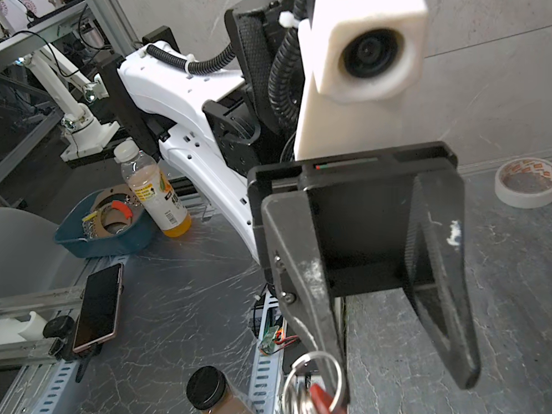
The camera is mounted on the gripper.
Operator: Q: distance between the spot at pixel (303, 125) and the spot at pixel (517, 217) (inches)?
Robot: 20.7 in
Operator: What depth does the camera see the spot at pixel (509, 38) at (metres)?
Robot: 0.584 m
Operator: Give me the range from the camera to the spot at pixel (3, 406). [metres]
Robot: 0.636 m
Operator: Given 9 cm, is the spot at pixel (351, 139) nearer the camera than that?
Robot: no
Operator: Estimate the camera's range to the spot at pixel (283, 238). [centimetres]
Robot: 15.3 cm
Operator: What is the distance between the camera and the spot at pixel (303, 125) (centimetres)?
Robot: 16.5 cm
